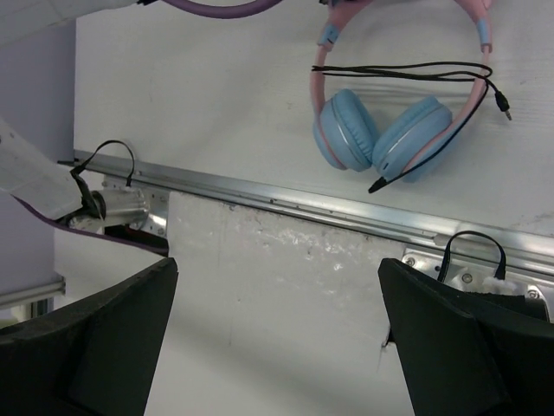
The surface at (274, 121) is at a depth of 19.3 inches.
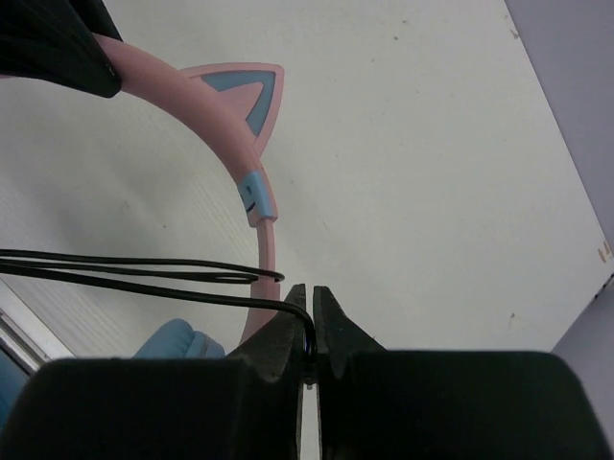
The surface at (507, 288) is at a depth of 21.9 inches.
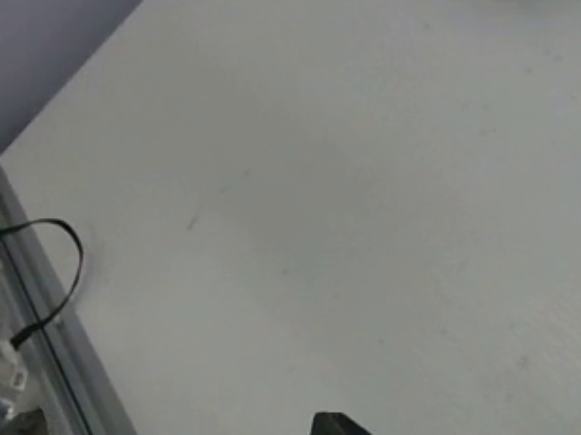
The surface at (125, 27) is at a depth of 27.9 inches.
